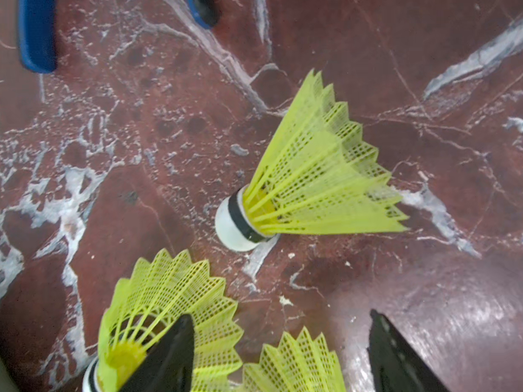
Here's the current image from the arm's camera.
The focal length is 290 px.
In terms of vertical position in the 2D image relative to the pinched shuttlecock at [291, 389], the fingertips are further up.
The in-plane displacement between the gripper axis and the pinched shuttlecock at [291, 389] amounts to 0.01 meters to the right and 0.07 meters down.
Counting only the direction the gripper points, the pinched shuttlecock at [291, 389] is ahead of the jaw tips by 0.02 meters.
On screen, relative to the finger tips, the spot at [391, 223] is higher.
